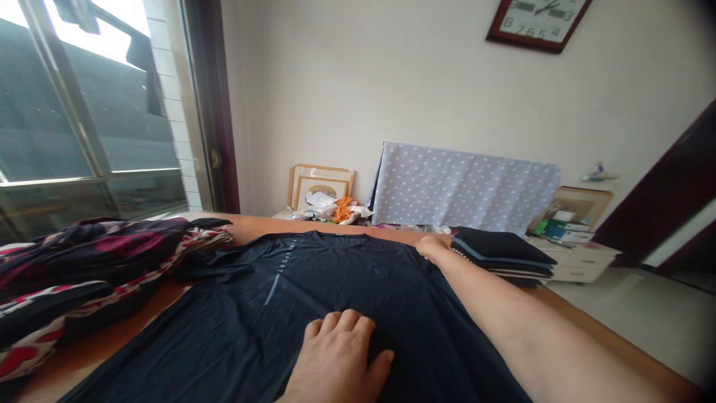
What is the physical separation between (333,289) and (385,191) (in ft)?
3.095

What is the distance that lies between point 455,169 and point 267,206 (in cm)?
152.2

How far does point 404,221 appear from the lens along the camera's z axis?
1.371 m

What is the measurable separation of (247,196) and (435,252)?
5.196 feet

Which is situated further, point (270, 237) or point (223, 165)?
point (223, 165)

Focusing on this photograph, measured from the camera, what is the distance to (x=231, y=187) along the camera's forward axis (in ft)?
3.972

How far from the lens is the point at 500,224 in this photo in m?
1.454

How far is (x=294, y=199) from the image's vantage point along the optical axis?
58.29 inches

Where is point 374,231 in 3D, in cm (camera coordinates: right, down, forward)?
(5.7, 13.0, 70.4)

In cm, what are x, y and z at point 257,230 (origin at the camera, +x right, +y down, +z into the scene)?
(-34.1, 10.7, 59.7)

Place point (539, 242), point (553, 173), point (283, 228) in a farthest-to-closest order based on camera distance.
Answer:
point (539, 242) → point (553, 173) → point (283, 228)

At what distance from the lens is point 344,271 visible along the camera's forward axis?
1.449ft

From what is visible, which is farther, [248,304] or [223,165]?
[223,165]

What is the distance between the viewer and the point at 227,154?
3.576 feet

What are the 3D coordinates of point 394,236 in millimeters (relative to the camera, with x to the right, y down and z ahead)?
(128, 147, 662)

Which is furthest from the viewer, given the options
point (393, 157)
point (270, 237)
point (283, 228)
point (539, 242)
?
point (539, 242)

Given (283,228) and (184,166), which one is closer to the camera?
(283,228)

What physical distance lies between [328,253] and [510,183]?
1.454 m

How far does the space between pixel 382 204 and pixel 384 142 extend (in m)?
0.528

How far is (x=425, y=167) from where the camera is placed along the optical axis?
3.894 ft

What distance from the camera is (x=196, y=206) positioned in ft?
4.298

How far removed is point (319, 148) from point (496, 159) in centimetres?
121.6

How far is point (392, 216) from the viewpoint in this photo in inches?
52.54
